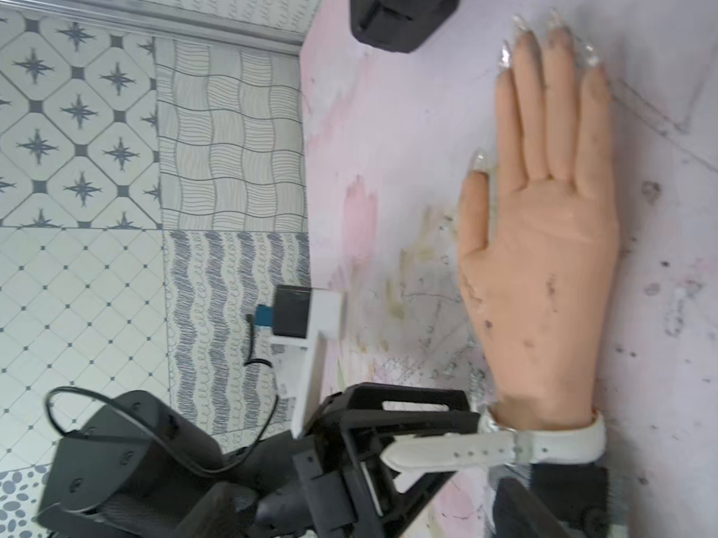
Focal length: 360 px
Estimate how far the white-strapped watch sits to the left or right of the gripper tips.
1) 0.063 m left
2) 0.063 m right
2)
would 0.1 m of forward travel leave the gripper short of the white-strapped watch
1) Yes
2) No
2)
